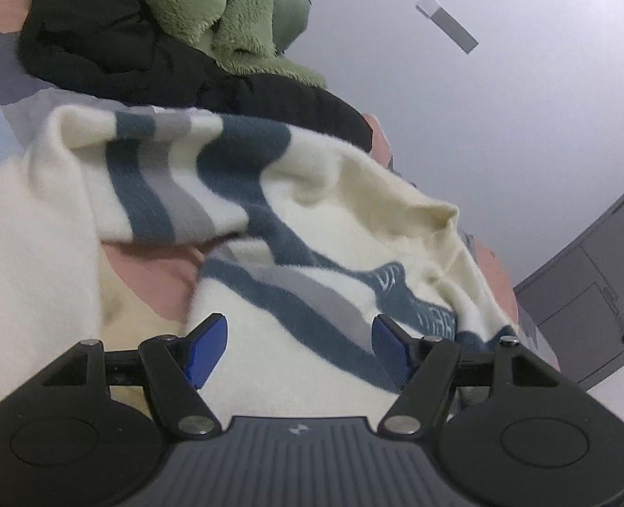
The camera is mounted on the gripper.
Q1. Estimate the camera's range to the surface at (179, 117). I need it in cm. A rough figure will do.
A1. 27 centimetres

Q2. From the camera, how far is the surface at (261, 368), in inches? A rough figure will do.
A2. 9 inches

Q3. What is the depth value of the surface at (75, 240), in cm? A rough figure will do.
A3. 18 centimetres

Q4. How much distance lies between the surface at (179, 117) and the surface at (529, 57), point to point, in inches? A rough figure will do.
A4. 78 inches

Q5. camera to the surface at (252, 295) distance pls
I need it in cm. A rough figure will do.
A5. 26 centimetres

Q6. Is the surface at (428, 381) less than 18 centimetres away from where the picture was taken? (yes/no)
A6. Yes

